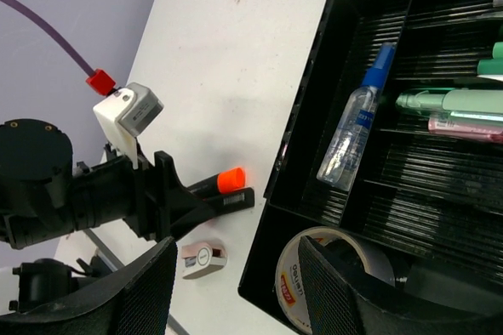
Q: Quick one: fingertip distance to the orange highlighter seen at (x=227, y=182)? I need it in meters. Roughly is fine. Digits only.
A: 0.25
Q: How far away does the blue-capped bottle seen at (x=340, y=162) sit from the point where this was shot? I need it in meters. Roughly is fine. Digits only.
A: 0.29
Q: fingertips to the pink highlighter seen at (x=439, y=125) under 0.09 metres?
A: No.
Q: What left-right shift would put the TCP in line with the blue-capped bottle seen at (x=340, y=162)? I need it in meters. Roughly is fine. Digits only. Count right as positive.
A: 0.09
